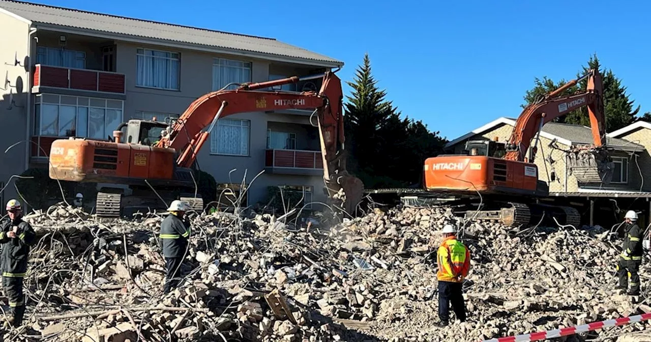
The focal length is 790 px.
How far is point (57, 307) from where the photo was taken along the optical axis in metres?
11.2

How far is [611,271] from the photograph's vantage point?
56.0 ft

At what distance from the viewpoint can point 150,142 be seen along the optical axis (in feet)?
62.1

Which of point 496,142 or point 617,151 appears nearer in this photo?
point 496,142

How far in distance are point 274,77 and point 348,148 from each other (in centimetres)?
524

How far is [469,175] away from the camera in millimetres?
19297

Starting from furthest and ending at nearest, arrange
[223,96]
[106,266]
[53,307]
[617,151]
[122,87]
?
[617,151] > [122,87] > [223,96] > [106,266] > [53,307]

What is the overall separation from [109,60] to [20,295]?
2012 centimetres

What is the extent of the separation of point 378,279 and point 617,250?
7551mm

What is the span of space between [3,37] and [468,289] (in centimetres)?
2078

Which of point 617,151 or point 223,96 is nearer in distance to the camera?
point 223,96

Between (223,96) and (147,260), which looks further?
(223,96)

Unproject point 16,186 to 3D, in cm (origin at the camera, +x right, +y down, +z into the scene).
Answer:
(-941, 46, 2405)

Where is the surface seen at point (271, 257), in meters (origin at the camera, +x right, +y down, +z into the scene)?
(-0.98, 1.56, 14.30)

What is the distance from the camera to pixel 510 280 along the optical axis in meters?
15.6

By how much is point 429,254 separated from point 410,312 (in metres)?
4.64

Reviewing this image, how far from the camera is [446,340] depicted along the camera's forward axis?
10.8 m

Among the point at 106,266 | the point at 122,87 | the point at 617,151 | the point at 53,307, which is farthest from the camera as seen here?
the point at 617,151

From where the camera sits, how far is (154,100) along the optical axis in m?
29.3

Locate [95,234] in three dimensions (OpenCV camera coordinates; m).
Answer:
(-4.03, 1.11, 13.82)

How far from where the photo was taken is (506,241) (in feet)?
58.6

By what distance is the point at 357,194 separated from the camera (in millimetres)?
20141

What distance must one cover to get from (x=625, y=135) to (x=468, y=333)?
2988 cm
